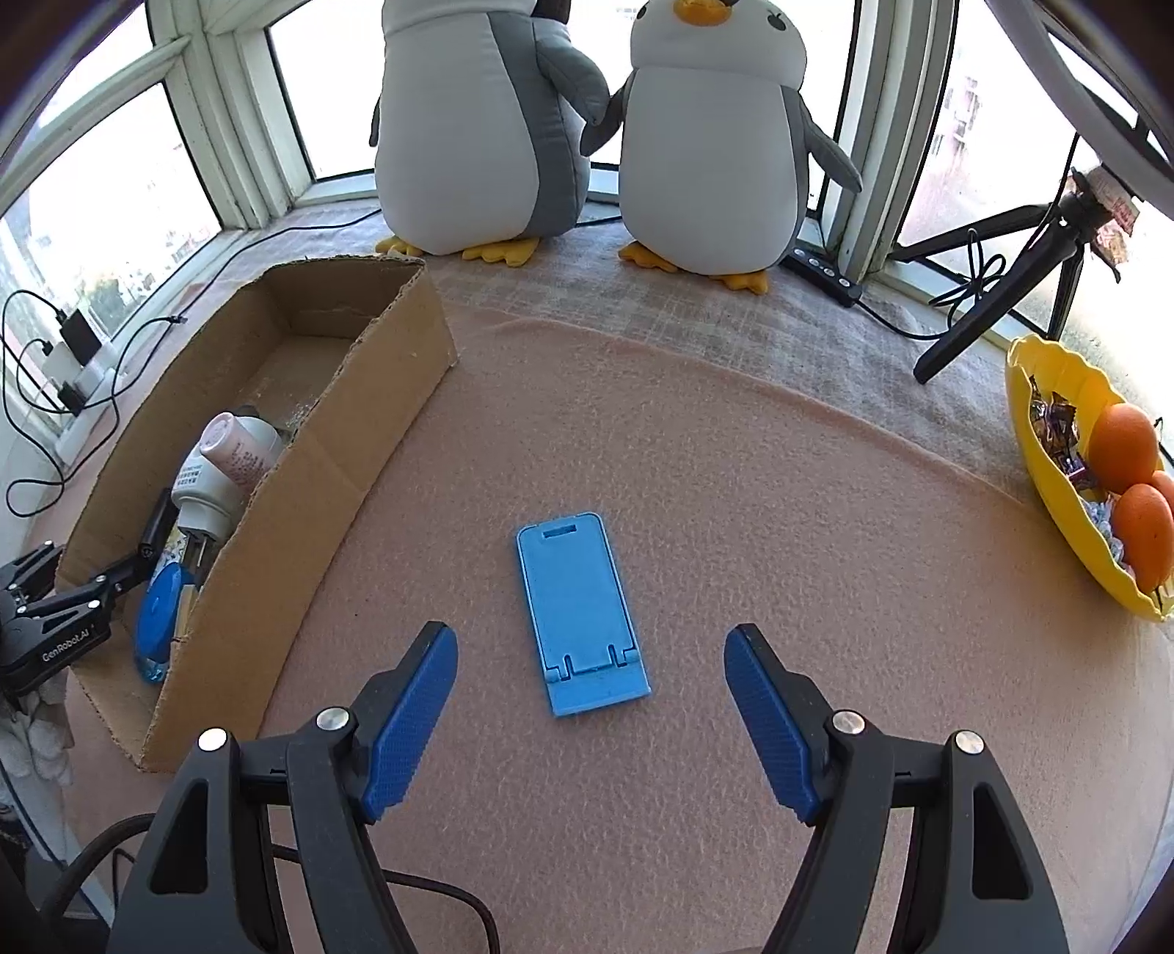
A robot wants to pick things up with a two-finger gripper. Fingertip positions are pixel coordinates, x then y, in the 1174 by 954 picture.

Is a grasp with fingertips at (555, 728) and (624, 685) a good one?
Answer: No

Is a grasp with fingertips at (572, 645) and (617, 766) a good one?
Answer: Yes

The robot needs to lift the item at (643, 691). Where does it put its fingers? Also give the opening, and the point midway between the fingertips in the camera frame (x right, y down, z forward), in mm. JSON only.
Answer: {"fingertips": [[595, 670], [611, 736]], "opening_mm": 25, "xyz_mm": [5, 70, 154]}

